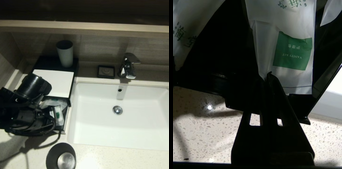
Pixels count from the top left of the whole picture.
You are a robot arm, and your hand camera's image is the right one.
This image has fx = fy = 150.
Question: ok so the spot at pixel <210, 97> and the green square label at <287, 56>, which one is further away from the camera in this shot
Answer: spot at pixel <210, 97>

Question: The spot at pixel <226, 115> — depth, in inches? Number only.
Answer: 7.4

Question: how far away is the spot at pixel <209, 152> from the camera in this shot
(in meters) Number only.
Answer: 0.210

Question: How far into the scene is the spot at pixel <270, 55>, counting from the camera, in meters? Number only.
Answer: 0.133

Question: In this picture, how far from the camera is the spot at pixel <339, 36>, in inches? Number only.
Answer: 5.4

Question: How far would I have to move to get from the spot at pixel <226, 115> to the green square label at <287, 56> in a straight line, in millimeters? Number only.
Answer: 106

